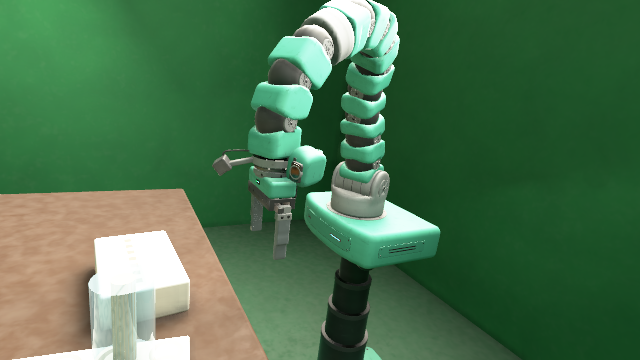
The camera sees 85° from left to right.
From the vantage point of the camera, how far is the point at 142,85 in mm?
2481

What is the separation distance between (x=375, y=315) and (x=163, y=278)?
1.574 meters

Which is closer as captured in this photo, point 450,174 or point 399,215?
point 399,215

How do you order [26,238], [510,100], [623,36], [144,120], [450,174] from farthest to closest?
[144,120], [450,174], [510,100], [623,36], [26,238]

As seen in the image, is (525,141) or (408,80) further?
(408,80)

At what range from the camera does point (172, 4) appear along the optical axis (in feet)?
7.976

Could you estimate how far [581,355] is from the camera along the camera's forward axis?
1626mm

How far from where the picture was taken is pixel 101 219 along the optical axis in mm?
1255

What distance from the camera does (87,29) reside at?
224.8 centimetres

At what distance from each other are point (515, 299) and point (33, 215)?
222.5 centimetres

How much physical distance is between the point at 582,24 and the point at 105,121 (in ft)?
9.276

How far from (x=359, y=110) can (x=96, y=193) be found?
1230 millimetres

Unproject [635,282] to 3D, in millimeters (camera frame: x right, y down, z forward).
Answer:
(1303, 423, 1449)

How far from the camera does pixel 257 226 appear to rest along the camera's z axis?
688mm

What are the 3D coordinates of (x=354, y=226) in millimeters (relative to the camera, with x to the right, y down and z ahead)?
(92, 125, 940)

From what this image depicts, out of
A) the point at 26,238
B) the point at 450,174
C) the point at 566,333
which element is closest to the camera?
the point at 26,238

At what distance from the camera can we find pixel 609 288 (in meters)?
1.527

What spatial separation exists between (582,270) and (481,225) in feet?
1.772

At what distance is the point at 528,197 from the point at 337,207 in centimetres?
130.5

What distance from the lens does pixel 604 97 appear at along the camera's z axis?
1.527 m

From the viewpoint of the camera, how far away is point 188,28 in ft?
8.263

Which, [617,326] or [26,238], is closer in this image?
[26,238]

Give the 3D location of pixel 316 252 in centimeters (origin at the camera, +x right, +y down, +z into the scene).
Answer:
(-2.8, 57.8, 279.6)
